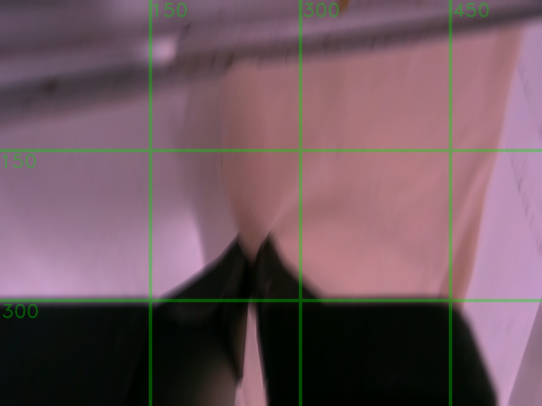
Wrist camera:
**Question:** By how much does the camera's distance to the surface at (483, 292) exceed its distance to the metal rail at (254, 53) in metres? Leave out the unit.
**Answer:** 0.152

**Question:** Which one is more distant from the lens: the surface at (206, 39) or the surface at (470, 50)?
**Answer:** surface at (470, 50)

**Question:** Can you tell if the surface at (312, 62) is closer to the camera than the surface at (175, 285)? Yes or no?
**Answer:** yes

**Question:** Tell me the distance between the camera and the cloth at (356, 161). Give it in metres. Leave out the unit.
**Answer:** 0.168

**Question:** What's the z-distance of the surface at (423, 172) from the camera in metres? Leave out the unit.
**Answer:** 0.194

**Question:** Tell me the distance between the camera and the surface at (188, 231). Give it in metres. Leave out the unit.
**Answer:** 0.174

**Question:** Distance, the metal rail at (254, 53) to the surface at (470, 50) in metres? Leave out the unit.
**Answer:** 0.119

